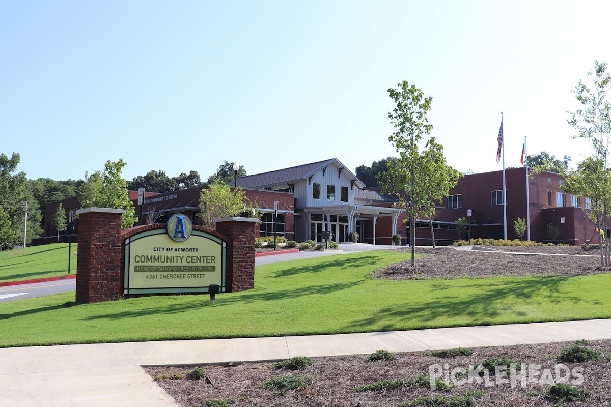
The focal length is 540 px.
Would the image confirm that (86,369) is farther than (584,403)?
Yes

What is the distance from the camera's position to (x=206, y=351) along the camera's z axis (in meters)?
7.95

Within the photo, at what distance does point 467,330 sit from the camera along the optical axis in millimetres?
9383

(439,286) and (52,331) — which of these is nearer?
(52,331)

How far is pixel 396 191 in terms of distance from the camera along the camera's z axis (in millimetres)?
19797

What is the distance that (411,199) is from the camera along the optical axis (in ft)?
63.2

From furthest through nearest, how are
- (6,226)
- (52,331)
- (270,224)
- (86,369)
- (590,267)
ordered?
(6,226) → (270,224) → (590,267) → (52,331) → (86,369)

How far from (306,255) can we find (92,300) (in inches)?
645

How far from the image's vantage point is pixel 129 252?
13.2m

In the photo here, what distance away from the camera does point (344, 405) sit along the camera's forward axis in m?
5.23

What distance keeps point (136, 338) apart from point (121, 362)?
160cm

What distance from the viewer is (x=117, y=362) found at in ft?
23.8

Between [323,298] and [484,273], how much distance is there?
7383mm

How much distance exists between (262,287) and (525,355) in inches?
353

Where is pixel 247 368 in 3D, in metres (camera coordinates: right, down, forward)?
(-0.75, 2.13, 6.95)

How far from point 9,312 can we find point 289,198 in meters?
33.4

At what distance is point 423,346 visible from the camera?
26.6 feet

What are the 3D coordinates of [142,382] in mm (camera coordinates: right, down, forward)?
(-1888, 2070, 6219)

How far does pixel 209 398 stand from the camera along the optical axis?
561 cm

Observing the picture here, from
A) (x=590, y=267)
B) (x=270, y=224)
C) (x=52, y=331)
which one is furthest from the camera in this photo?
(x=270, y=224)

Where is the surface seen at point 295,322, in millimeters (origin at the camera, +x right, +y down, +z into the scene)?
(-186, 2222, 10047)

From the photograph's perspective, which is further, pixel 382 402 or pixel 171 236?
pixel 171 236

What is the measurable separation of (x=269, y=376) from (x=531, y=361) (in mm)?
3268
